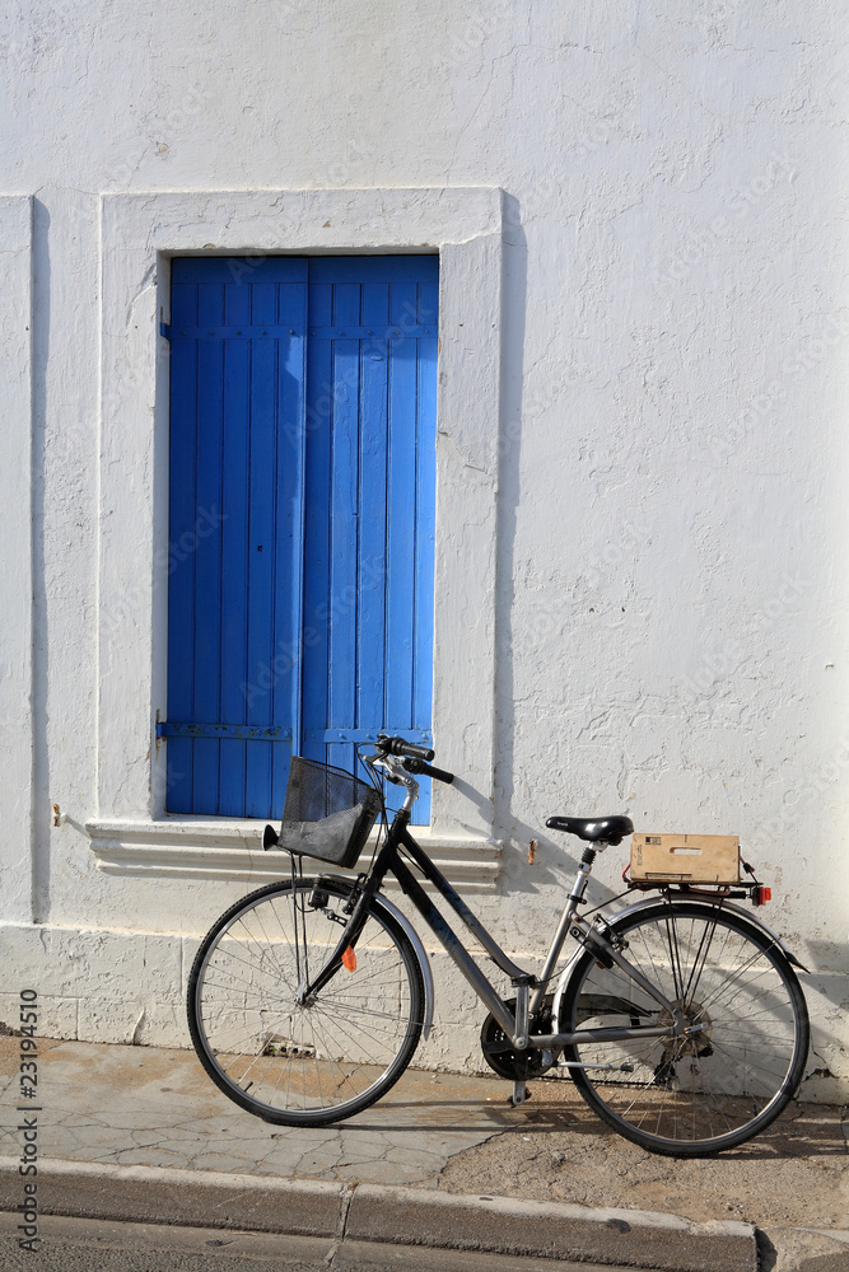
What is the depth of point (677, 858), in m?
3.787
